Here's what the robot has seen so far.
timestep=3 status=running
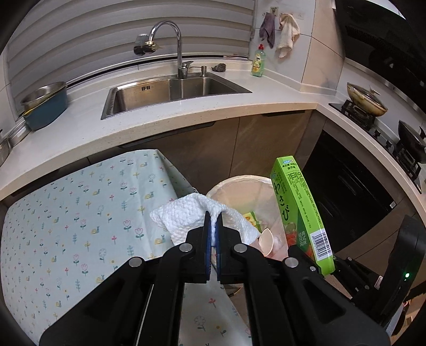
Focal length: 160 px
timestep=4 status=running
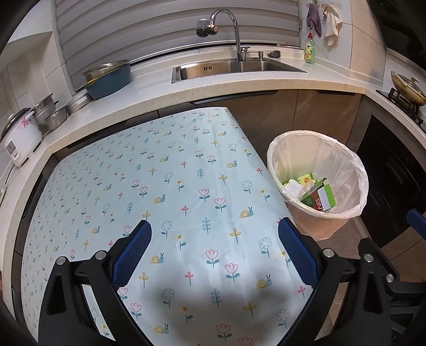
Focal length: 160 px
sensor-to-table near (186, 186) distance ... 0.27 m
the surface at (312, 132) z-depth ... 0.36 m
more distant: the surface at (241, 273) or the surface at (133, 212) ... The surface at (133, 212)
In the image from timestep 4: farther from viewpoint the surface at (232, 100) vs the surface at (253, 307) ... The surface at (232, 100)
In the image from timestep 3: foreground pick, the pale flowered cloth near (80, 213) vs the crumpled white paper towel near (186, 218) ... The crumpled white paper towel
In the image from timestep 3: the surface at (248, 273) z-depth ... 0.06 m
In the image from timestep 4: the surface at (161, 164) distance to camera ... 0.31 m
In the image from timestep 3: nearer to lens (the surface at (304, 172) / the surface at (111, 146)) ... The surface at (111, 146)
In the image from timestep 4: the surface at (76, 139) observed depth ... 0.42 m
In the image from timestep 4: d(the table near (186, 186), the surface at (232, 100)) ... 0.36 m
